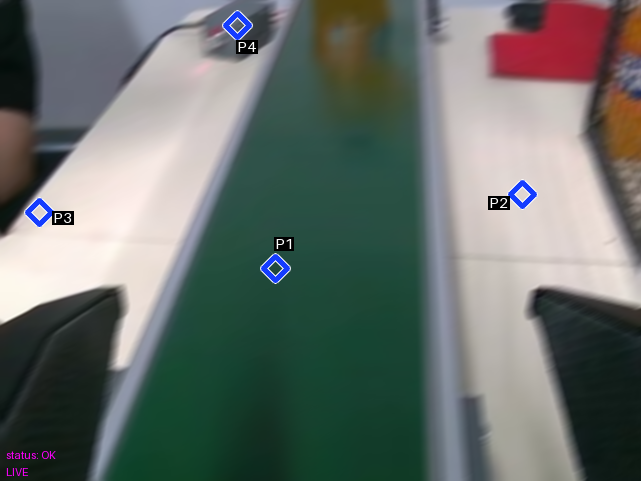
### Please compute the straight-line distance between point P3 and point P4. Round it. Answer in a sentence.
The vector from point P3 to point P4 has a length of 9 in.

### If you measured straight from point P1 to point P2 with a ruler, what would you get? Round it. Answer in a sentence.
Point P1 and point P2 are 8 in apart.

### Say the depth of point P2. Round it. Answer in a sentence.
The distance between the lens and point P2 is 14 in.

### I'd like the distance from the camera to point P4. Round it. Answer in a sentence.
The picture puts point P4 at a depth of 21 in.

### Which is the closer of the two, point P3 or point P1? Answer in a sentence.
Of point P3 and point P1, the camera is closer to point P1.

